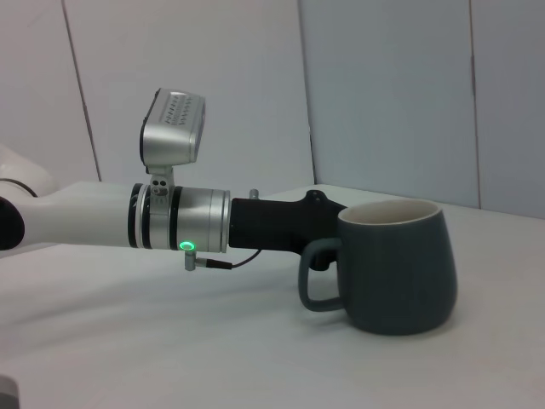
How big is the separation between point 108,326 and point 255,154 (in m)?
0.541

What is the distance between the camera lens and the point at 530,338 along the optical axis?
0.367 meters

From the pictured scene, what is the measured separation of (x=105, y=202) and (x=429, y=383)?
295 mm

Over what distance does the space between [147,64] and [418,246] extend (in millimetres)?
611

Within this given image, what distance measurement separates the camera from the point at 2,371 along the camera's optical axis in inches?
16.38

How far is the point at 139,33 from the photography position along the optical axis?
2.709ft

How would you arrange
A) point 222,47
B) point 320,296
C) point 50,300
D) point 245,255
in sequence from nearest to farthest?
point 320,296, point 50,300, point 245,255, point 222,47

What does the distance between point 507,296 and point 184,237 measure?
280mm

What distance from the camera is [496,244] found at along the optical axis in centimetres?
56.7

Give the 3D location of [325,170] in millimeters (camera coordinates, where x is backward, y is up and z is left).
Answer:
(-1007, 68, -93)

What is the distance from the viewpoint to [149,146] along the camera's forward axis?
0.408 metres

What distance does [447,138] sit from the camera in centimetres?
73.1

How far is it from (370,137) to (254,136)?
217 millimetres

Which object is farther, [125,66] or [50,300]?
[125,66]

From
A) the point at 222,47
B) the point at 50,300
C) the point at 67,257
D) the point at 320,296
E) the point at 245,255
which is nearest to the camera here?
the point at 320,296

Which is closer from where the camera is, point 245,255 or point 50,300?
point 50,300

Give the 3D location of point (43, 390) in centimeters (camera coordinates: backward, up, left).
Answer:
(-37.9, -13.5, 17.1)

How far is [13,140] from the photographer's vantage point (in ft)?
2.506

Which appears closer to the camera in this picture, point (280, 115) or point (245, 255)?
point (245, 255)

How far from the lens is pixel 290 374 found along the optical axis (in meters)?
0.358

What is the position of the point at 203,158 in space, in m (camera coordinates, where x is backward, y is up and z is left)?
(-0.912, 0.084, 0.133)

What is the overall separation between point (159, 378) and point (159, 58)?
60.7cm

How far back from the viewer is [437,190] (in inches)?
30.30
